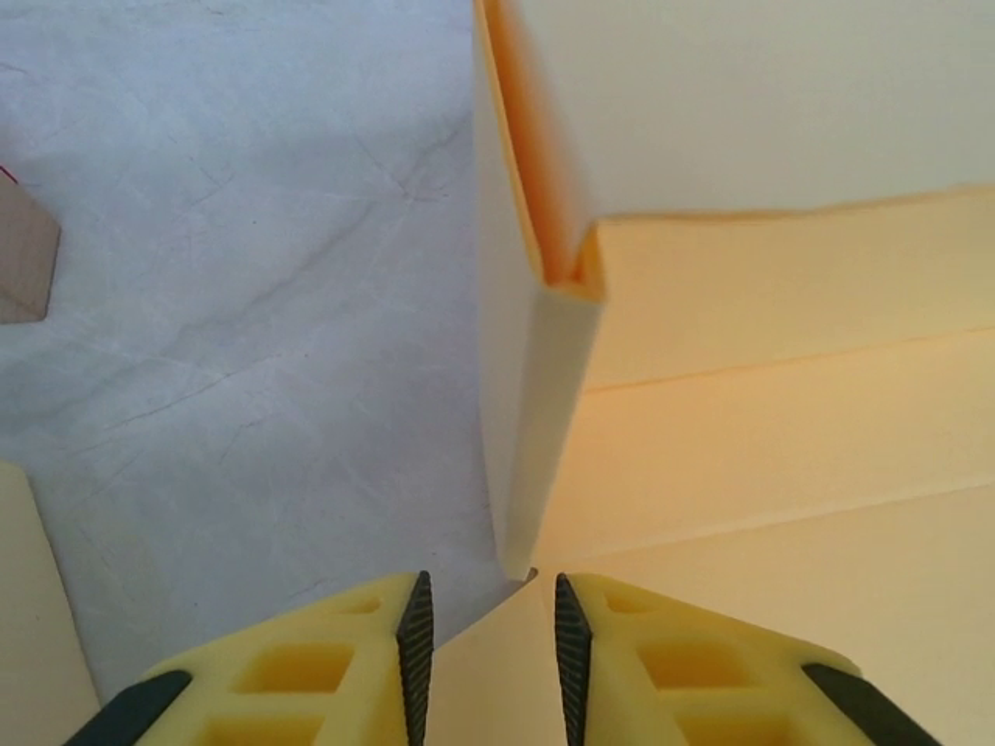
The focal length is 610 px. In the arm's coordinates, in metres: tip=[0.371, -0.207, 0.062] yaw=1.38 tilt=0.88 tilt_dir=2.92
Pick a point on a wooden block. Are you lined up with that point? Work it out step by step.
Wooden block: at (28, 232)
Spot straight below the gripper: (483, 620)
Gap right in the image: about -0.116 m
Gap up in the image: about 0.091 m
Image right, in the arm's axes = (cos(yaw), sin(yaw)) = (cos(1.38), sin(1.38)) = (0.190, 0.982)
Image up, in the arm's axes = (-sin(yaw), cos(yaw)) = (-0.982, 0.190)
Move = gap right * image right + gap up * image up = -0.116 * (0.190, 0.982) + 0.091 * (-0.982, 0.190) = (-0.111, -0.097) m
Target = tip + move = (0.371, -0.207) + (-0.111, -0.097) = (0.260, -0.304) m
Length of the move = sqrt((-0.111)^2 + (-0.097)^2) = 0.147 m
Lined up (within 0.02 m)? 0.147 >= 0.02, so no
